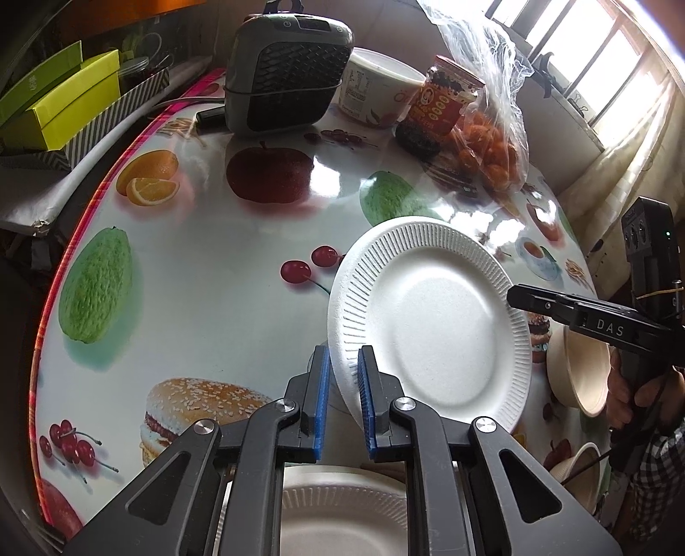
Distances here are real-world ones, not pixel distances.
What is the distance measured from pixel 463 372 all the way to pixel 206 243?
0.197 metres

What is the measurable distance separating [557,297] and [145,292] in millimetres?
291

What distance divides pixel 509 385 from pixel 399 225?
5.52 inches

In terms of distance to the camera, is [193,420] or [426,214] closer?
[193,420]

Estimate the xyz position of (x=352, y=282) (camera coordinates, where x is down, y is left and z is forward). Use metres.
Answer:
(-0.002, -0.006, 0.140)

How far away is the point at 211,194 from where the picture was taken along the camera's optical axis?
187 mm

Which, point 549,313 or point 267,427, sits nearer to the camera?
point 267,427

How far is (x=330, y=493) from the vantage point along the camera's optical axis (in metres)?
0.111

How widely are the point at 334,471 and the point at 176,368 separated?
0.355 feet

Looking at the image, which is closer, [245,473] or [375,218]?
[245,473]

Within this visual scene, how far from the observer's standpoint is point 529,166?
44.2 centimetres

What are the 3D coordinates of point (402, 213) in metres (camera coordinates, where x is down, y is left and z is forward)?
(-0.070, -0.058, 0.237)

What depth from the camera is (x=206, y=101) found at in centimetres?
24.0

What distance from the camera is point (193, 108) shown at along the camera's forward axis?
9.04 inches

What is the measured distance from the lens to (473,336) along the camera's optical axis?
0.542ft

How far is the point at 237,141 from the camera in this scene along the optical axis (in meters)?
0.222

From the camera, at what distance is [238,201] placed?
0.192 meters

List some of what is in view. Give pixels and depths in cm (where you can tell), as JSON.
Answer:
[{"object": "window", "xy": [599, 64]}, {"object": "cluttered side shelf", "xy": [64, 176]}, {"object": "glossy cloth", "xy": [223, 265], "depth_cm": 16.7}]
